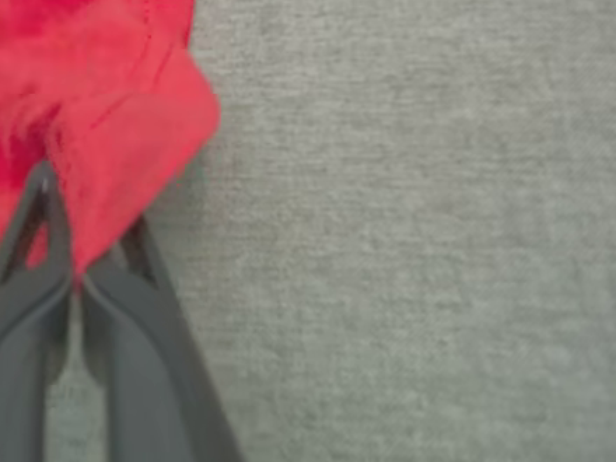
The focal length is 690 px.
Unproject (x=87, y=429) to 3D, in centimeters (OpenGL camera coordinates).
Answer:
(-3.8, -3.6, -12.3)

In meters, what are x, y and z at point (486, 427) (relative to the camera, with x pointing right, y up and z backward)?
(0.028, -0.032, -0.135)

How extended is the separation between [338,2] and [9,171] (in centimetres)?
8.5

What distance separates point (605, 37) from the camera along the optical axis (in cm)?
16.6

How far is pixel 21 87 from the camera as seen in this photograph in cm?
13.5

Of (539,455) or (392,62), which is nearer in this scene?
(539,455)

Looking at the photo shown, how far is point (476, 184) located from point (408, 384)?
0.137 feet

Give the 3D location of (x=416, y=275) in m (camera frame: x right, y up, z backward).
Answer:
(0.019, -0.008, -0.142)

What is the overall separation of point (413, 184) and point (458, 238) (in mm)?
13

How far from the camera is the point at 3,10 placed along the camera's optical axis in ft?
0.505

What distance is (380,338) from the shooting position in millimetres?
137

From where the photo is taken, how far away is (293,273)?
0.456ft

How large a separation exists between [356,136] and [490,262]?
3.4 centimetres

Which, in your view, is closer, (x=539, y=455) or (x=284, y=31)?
(x=539, y=455)

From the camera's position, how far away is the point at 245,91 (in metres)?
0.152

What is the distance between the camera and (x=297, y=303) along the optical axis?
137 mm

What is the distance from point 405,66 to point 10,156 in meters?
0.086

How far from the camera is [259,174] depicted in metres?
0.145

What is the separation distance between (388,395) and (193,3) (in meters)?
0.094

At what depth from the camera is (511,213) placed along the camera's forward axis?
0.149 m
